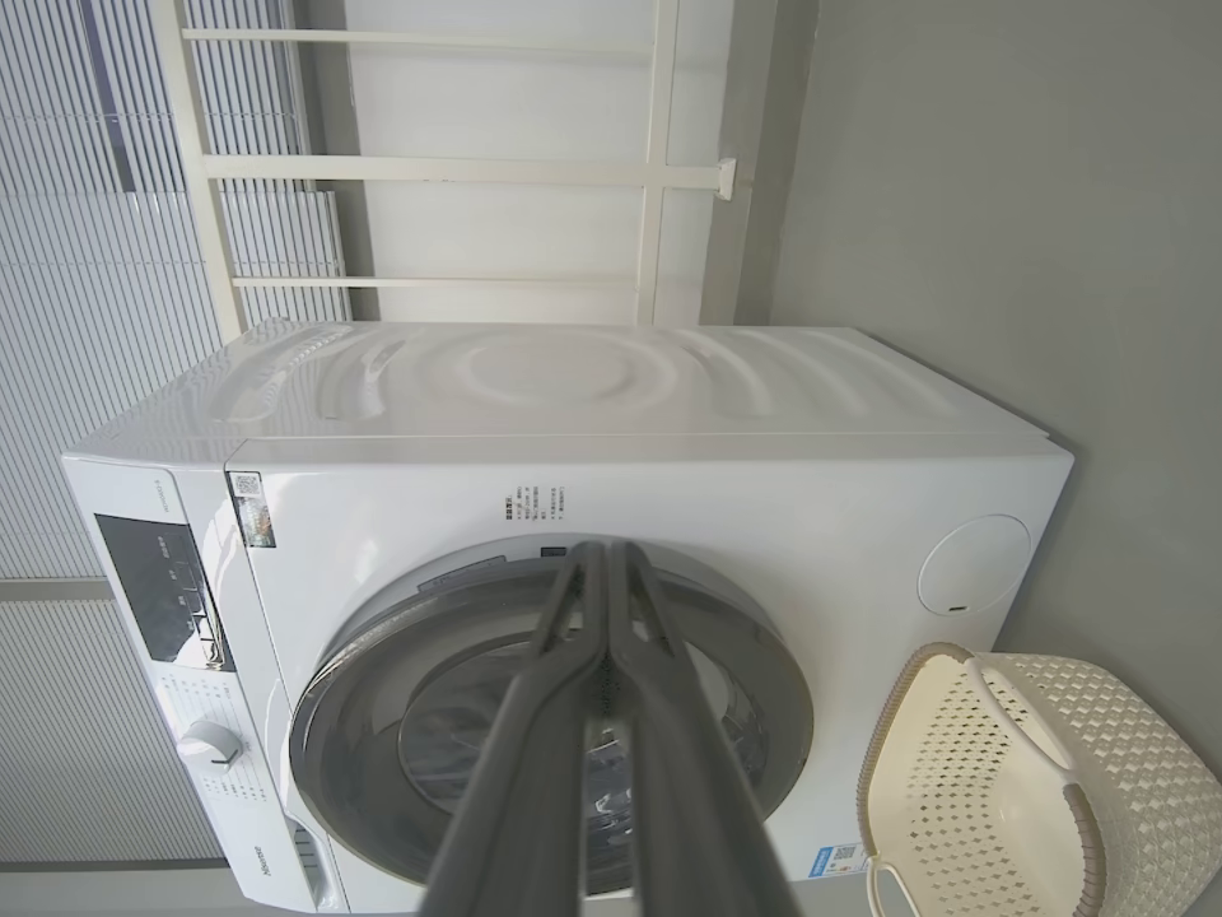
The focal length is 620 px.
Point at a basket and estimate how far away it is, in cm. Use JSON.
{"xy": [1040, 800], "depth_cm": 59.3}
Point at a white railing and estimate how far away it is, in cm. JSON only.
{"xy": [525, 176], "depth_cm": 124.1}
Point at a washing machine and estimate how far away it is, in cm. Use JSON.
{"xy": [344, 494], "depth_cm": 47.4}
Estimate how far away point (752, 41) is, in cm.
109.2
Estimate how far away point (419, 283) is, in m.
1.376
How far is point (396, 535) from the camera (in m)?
0.497
